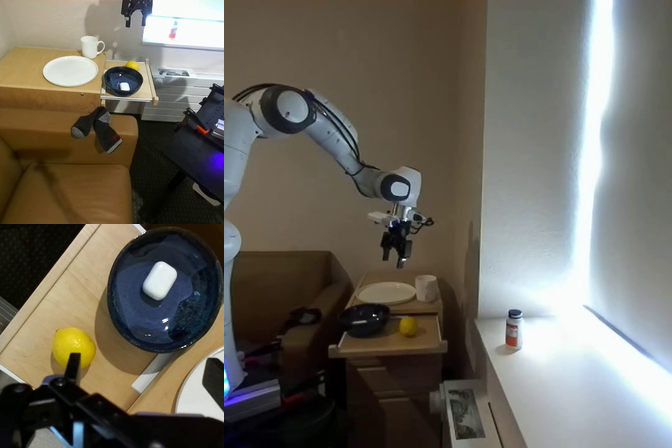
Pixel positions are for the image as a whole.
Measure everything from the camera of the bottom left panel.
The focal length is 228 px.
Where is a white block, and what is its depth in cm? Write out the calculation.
Location: (160, 281)
Edge pixels: (150, 296), (169, 265)
Size in pixels = √((169 - 150)² + (296 - 265)²) = 36 px
Real size ≈ 5.8 cm
Distance from the camera = focal length · real size / size in pixels = 228 · 5.8 / 36 = 36.7 cm
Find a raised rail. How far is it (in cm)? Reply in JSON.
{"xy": [35, 300], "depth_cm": 39.1}
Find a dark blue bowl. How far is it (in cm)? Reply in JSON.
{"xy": [143, 326], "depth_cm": 39.4}
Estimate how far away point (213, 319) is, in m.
0.354
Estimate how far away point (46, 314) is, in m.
0.401
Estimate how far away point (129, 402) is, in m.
0.447
